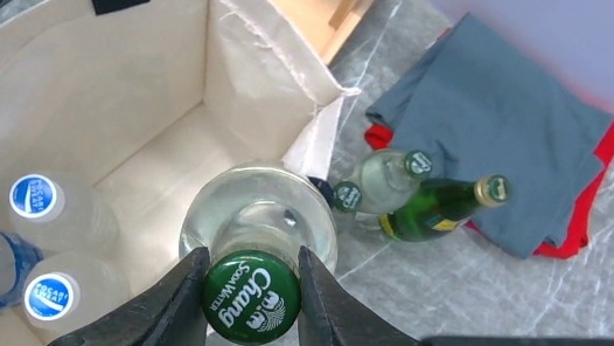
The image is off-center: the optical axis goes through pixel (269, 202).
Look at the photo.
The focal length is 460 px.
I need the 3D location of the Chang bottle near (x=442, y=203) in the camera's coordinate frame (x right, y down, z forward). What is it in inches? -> (6.7, 0.1, 17.7)
